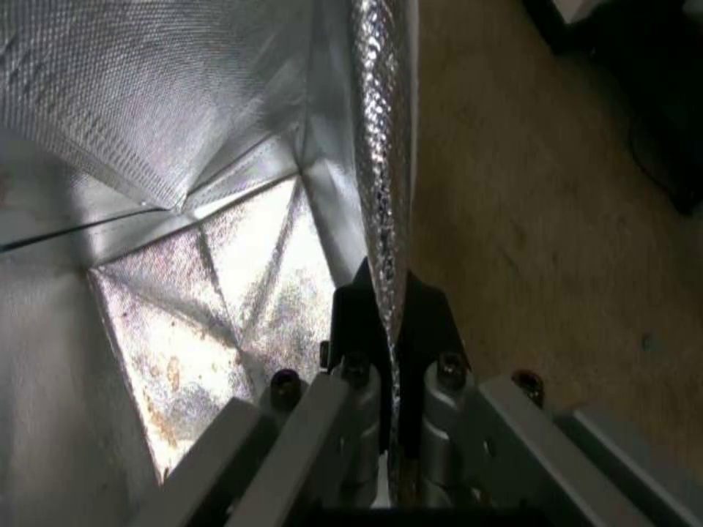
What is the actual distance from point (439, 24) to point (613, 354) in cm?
61.1

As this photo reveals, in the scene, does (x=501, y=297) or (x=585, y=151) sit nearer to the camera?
(x=501, y=297)

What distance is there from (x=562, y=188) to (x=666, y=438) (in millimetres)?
375

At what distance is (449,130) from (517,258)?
0.225 metres

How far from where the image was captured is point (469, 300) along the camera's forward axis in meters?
0.596

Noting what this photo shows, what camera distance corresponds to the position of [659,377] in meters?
0.627

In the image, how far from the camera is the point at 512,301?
23.94 inches

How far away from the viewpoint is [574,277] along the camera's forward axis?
2.147 ft

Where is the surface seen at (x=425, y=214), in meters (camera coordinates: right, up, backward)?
(0.130, 0.067, -0.625)

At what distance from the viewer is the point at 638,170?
0.777 m

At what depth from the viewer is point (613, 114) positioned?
2.673 ft

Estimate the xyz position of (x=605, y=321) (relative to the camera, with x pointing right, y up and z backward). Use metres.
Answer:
(0.461, -0.078, -0.638)

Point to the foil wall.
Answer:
(384, 184)

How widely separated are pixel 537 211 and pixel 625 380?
267 mm

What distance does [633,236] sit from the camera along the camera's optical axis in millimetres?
719

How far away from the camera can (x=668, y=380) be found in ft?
2.062

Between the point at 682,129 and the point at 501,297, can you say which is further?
the point at 682,129
